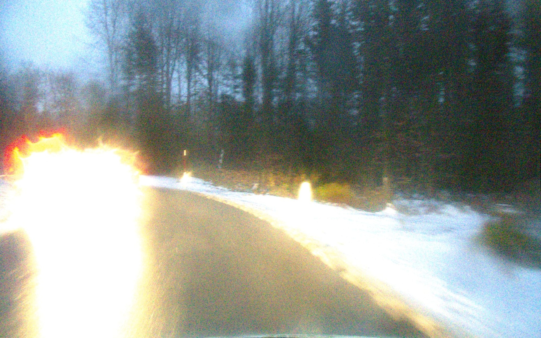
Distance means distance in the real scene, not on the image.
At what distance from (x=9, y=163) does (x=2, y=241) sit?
173cm

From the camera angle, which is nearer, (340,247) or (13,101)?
(340,247)

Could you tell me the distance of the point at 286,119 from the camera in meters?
51.1

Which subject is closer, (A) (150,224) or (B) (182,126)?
(A) (150,224)

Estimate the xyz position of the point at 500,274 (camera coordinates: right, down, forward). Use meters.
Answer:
(4.23, 1.94, 8.54)

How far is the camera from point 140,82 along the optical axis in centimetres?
4577

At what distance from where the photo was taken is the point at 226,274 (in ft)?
22.3

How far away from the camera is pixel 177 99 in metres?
54.0

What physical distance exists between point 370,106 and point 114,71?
3975 centimetres

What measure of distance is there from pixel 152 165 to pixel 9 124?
3288 cm

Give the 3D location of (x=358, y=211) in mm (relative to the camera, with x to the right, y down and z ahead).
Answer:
(3381, 1739, 18397)

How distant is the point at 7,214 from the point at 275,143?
41373mm

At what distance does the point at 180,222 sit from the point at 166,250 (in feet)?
12.5

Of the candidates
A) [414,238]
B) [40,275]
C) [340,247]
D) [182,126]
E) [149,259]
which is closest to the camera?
[40,275]

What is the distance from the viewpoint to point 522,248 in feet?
33.3

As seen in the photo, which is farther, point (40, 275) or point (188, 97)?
point (188, 97)

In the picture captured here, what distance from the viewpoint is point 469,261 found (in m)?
9.27

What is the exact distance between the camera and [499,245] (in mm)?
10337

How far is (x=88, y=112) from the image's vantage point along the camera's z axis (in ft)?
187

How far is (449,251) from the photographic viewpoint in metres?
10.4

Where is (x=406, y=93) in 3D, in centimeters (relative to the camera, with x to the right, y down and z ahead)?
(1325, -703, 4593)

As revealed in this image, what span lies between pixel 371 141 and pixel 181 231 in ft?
69.4

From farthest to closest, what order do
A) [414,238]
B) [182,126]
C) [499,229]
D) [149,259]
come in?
1. [182,126]
2. [414,238]
3. [499,229]
4. [149,259]
